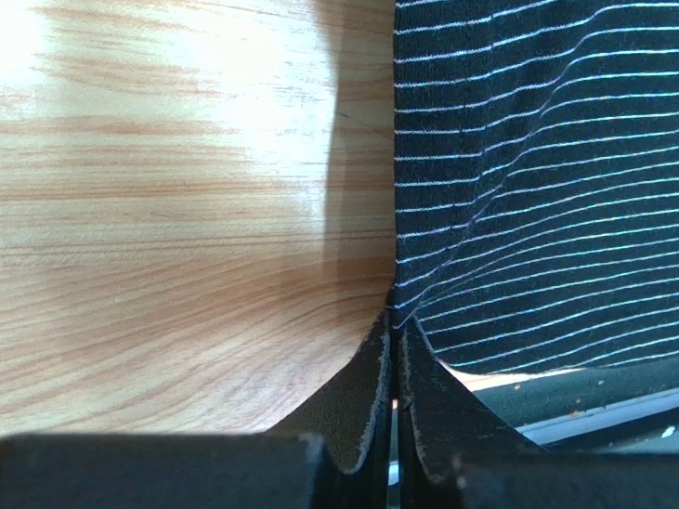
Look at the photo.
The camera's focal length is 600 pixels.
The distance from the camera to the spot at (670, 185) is 173 millimeters.
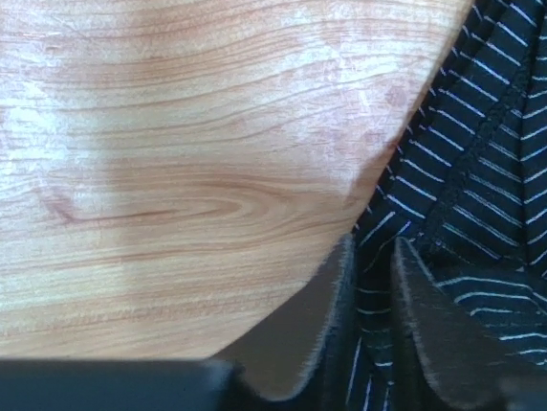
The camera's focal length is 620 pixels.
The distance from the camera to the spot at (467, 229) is 158 millimeters.
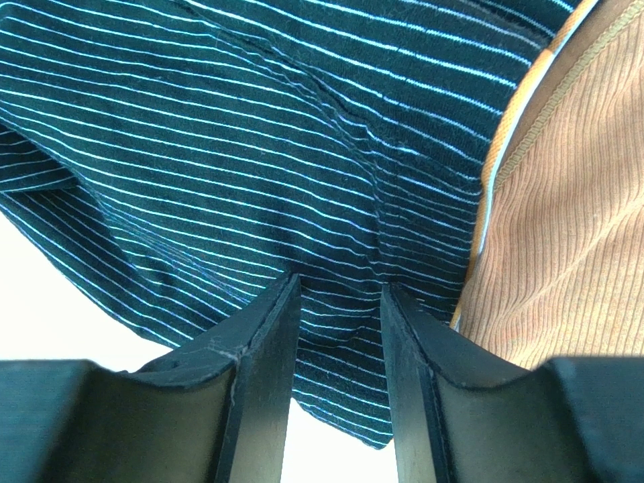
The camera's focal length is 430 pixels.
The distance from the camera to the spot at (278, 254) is 150 millimeters.
